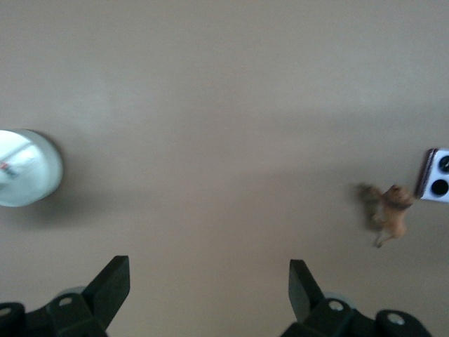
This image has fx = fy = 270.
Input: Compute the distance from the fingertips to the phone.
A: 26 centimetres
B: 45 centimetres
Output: B: 45 centimetres
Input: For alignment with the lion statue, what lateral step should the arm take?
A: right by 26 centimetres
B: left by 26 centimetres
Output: A: right by 26 centimetres
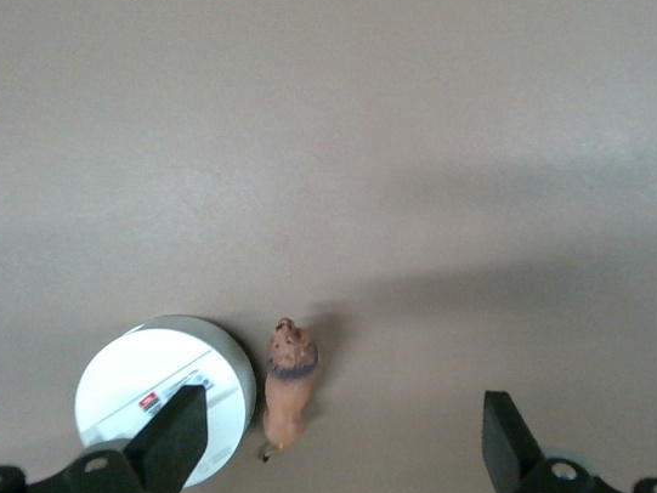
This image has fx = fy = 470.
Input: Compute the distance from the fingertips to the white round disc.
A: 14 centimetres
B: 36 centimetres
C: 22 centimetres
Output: C: 22 centimetres
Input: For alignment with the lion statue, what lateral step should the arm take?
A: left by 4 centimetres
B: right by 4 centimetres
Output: A: left by 4 centimetres
